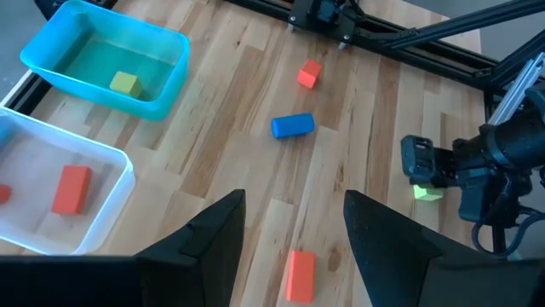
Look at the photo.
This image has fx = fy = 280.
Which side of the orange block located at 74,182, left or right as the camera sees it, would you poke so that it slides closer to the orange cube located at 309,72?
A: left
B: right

A

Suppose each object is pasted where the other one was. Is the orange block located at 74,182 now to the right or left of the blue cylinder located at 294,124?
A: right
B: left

A

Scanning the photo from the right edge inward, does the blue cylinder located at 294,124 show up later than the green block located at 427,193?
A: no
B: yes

B

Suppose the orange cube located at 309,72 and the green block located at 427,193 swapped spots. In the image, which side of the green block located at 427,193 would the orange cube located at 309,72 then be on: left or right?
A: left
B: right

B

